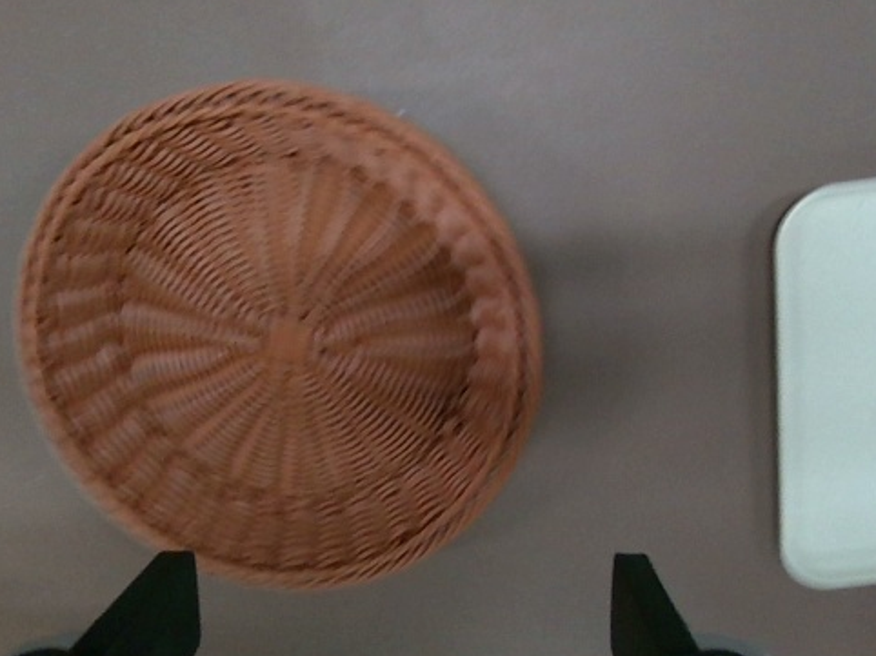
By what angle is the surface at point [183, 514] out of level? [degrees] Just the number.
56
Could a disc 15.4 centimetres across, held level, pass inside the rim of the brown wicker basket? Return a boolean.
true
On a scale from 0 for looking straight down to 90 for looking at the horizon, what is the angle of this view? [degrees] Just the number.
15
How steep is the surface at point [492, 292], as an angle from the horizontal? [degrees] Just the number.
58
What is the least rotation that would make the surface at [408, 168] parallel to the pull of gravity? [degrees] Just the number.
28
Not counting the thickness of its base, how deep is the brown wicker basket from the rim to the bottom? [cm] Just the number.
4.7
